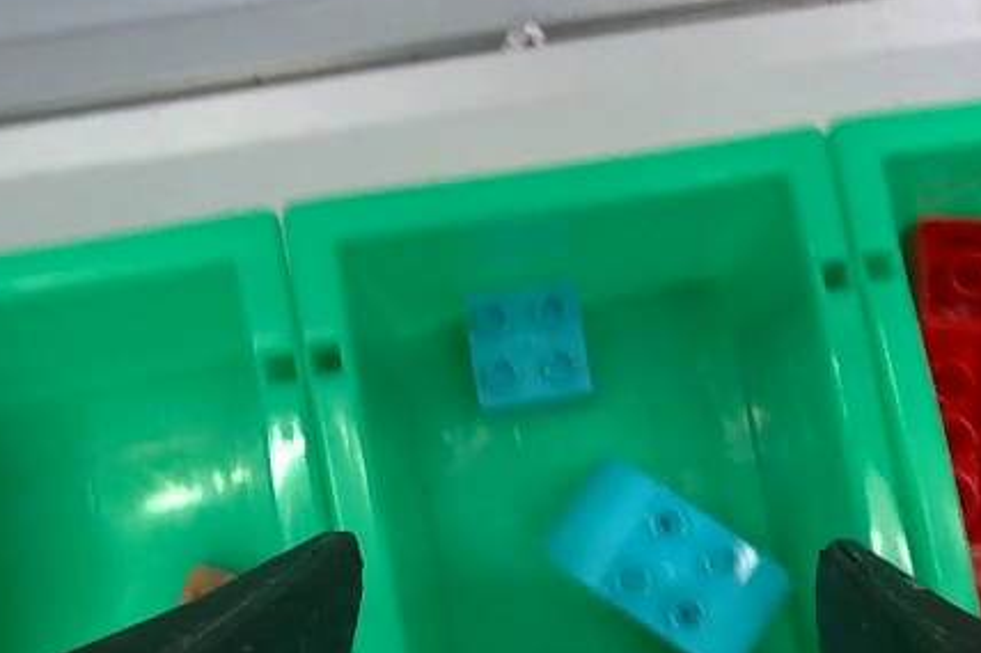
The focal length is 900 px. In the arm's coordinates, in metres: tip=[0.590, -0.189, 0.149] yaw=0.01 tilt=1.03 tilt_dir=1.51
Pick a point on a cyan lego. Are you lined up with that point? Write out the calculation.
Cyan lego: pixel (665, 564)
Spot straight below the gripper: (556, 566)
Offset right in the picture ~ 0.027 m
Offset up in the picture ~ 0.001 m
Picture right, in the arm's axes = (cos(yaw), sin(yaw)) = (cos(0.01), sin(0.01)) = (1.000, 0.010)
Picture up, in the arm's axes = (-sin(yaw), cos(yaw)) = (-0.010, 1.000)
Move = offset right * picture right + offset up * picture up = 0.027 * (1.000, 0.010) + 0.001 * (-0.010, 1.000) = (0.027, 0.001) m
Target = tip + move = (0.590, -0.189) + (0.027, 0.001) = (0.617, -0.188) m
Length of the move = sqrt(0.027**2 + 0.001**2) = 0.027 m
Lined up (within 0.02 m)? 0.027 >= 0.02, so no
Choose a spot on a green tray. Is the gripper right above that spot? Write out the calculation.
Green tray: pixel (739, 383)
Spot straight below the gripper: (556, 566)
Offset right in the picture ~ 0.055 m
Offset up in the picture ~ 0.054 m
Picture right, in the arm's axes = (cos(yaw), sin(yaw)) = (cos(0.01), sin(0.01)) = (1.000, 0.010)
Picture up, in the arm's axes = (-sin(yaw), cos(yaw)) = (-0.010, 1.000)
Move = offset right * picture right + offset up * picture up = 0.055 * (1.000, 0.010) + 0.054 * (-0.010, 1.000) = (0.054, 0.055) m
Target = tip + move = (0.590, -0.189) + (0.054, 0.055) = (0.644, -0.134) m
Length of the move = sqrt(0.054**2 + 0.055**2) = 0.077 m
Lined up (within 0.02 m)? 0.077 >= 0.02, so no
